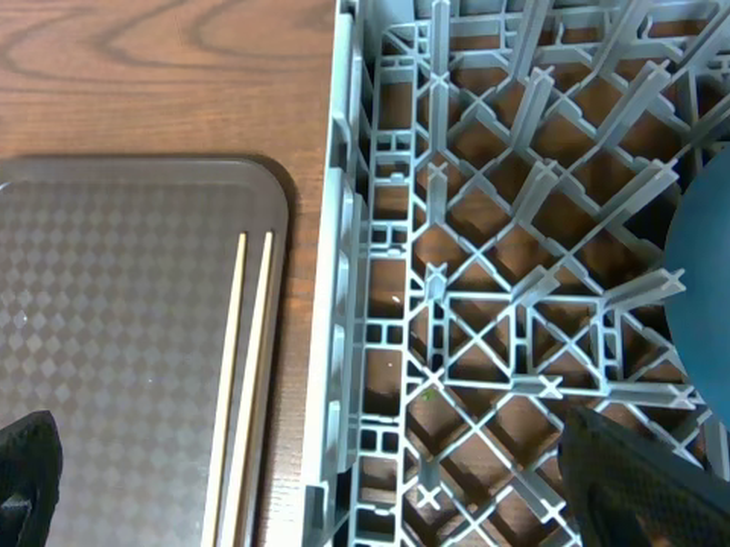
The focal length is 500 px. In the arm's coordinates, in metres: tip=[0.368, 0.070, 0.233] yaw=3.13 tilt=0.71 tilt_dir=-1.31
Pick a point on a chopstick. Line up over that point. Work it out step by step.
Chopstick: at (213, 500)
Going straight down, the gripper lands at: (396, 414)
Offset right in the picture ≈ -0.125 m
Offset up in the picture ≈ -0.059 m
Picture right, in the arm's axes = (cos(yaw), sin(yaw)) = (cos(3.13), sin(3.13)) = (-1.000, 0.012)
Picture up, in the arm's axes = (-sin(yaw), cos(yaw)) = (-0.012, -1.000)
Move = offset right * picture right + offset up * picture up = -0.125 * (-1.000, 0.012) + (-0.059) * (-0.012, -1.000) = (0.126, 0.057) m
New position = tip + move = (0.368, 0.070) + (0.126, 0.057) = (0.494, 0.127) m
Length of the move = sqrt(0.126^2 + 0.057^2) = 0.138 m
Already lined up (within 0.02 m)? 0.138 >= 0.02, so no
